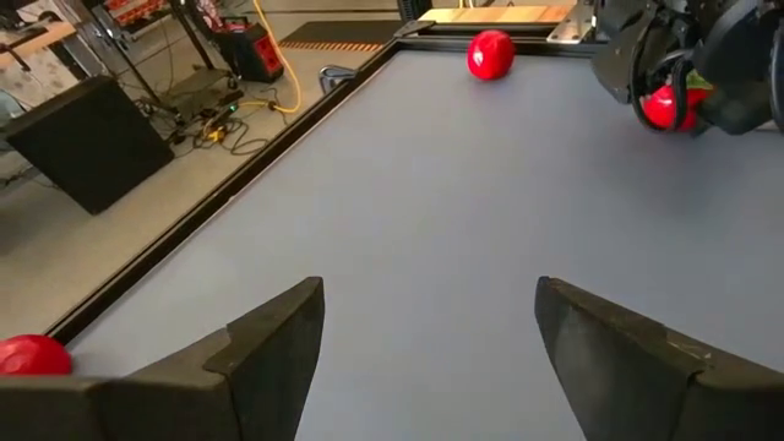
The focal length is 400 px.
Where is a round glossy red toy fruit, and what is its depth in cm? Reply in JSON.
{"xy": [491, 48], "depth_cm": 56.8}
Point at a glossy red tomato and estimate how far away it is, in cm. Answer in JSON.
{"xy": [659, 104], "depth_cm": 38.0}
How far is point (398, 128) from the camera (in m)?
0.575
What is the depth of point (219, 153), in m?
2.553
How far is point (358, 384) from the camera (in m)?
0.332
